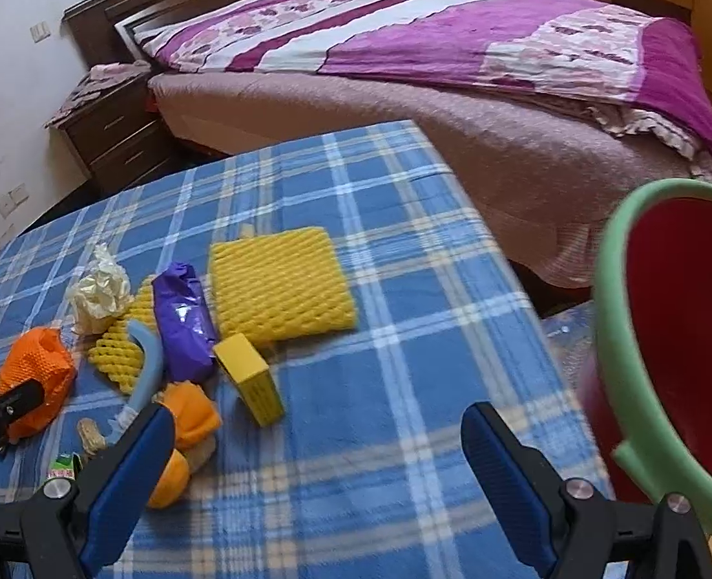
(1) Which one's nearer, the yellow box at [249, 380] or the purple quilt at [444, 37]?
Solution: yellow box
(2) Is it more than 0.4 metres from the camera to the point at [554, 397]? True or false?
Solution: False.
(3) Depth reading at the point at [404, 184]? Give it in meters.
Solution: 0.311
